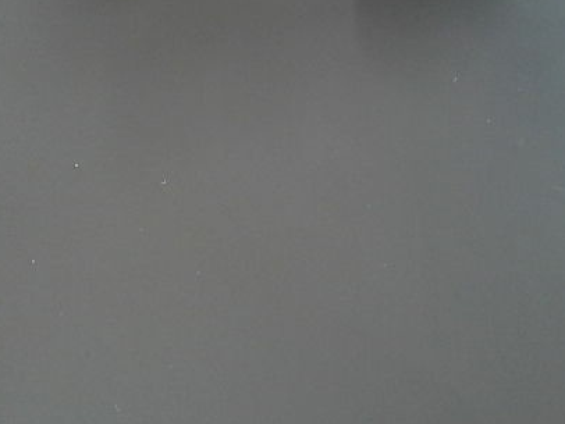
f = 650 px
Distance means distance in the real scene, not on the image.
Pixel <102, 402> and pixel <447, 316> are 21.7 cm apart.
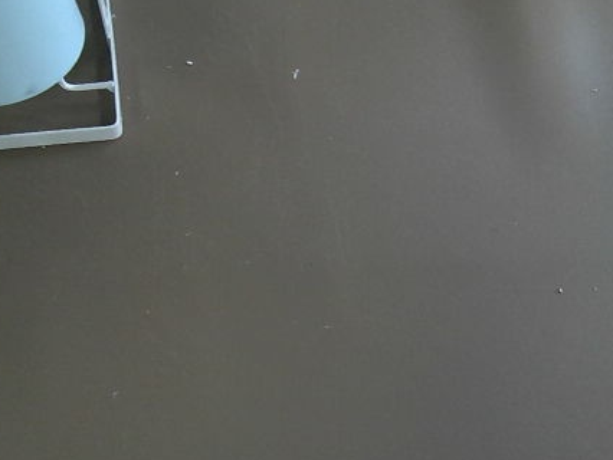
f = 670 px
Pixel <38, 355> and pixel <610, 98> are 37.0 cm apart.
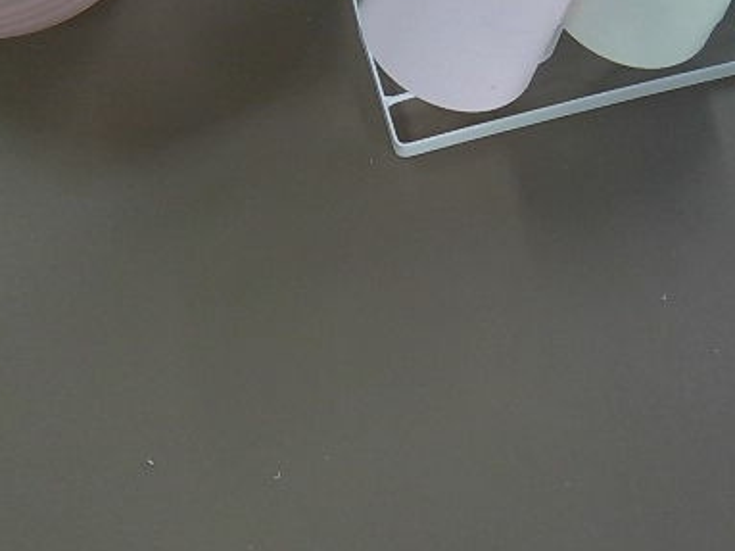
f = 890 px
Pixel <18, 93> and pixel <292, 283> are 17.1 cm apart.
